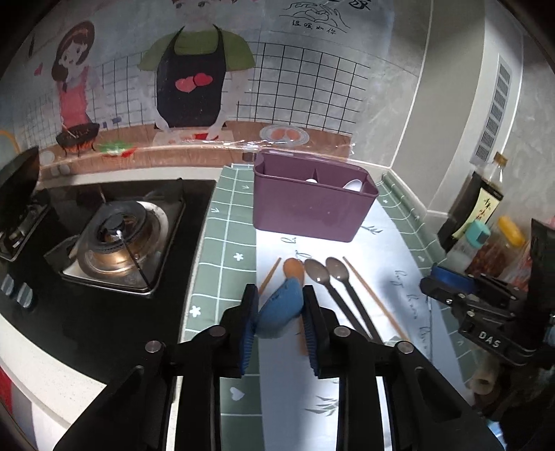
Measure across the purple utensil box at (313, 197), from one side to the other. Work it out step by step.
Actual size ≈ 13.6 cm
Opposite edges: (308, 236), (319, 157)
Size in the image = √((319 - 308)² + (236 - 157)²) = 80 px
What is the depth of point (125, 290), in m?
0.225
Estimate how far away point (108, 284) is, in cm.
22.1
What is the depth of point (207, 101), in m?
0.391
